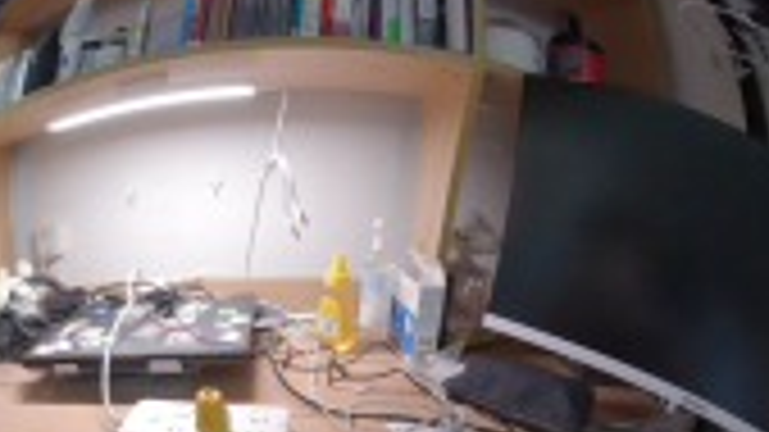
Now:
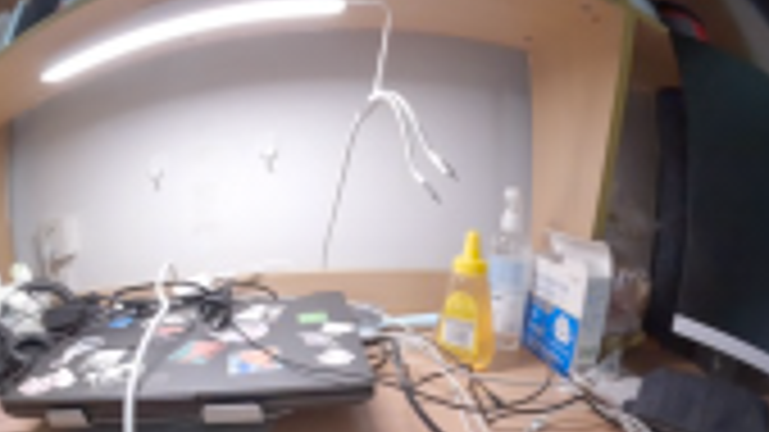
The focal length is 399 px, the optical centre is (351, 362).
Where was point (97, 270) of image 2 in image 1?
[83, 266]
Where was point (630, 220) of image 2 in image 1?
[481, 239]
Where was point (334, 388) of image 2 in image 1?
[224, 354]
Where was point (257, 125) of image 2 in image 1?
[208, 158]
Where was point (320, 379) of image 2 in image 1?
[217, 349]
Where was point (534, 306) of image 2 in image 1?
[396, 308]
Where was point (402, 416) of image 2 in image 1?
[274, 377]
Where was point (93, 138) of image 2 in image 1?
[81, 161]
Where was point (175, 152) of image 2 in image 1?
[145, 177]
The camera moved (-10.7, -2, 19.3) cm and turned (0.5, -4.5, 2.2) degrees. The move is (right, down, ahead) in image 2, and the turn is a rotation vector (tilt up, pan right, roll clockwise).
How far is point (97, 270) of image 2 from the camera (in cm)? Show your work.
Same point in image 1: (83, 266)
Lens distortion: too large to triangulate
Depth by eye ≈ 65.7 cm
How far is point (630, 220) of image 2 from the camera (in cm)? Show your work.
Same point in image 1: (481, 239)
Lens distortion: too large to triangulate
Depth by eye ≈ 39.5 cm
